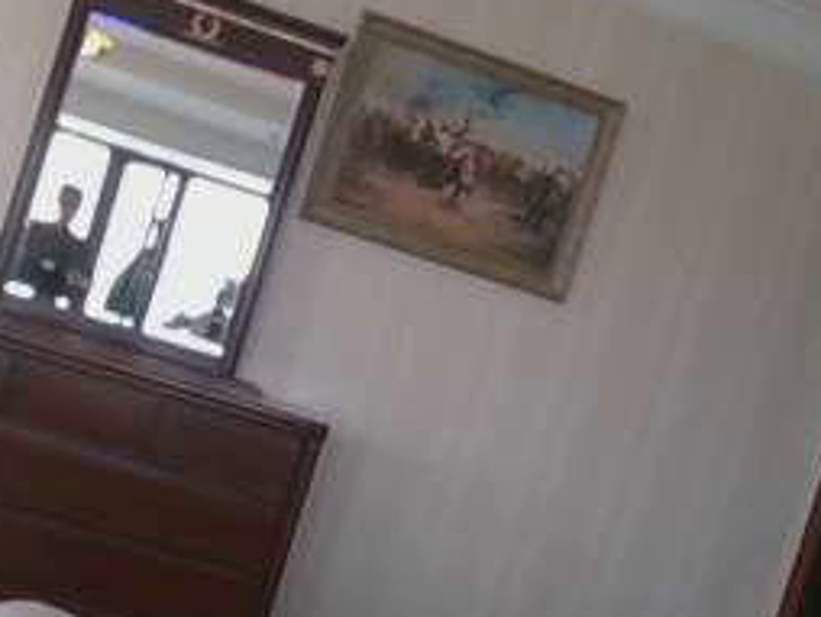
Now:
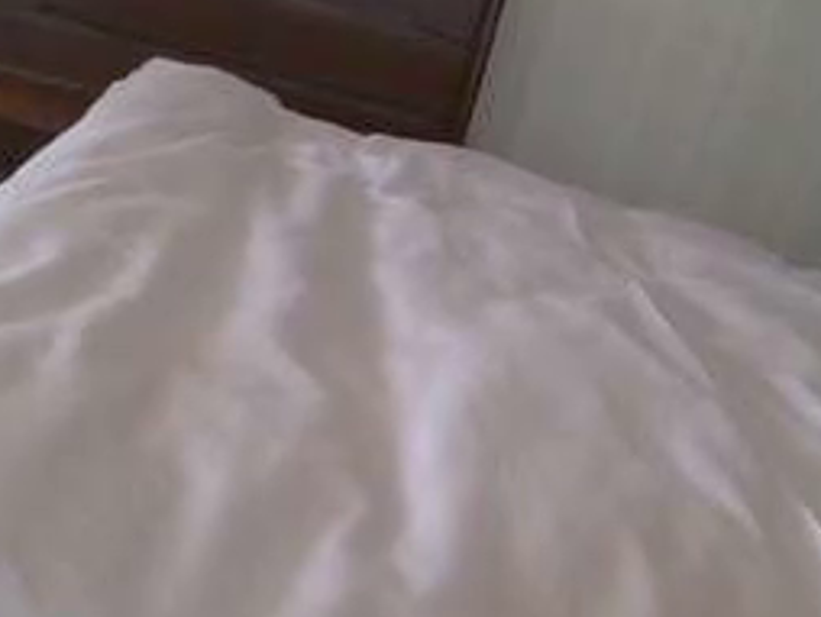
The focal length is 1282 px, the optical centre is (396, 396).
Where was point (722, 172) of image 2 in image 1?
[518, 611]
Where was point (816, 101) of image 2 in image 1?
[599, 548]
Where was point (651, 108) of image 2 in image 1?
[451, 553]
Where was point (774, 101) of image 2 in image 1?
[561, 548]
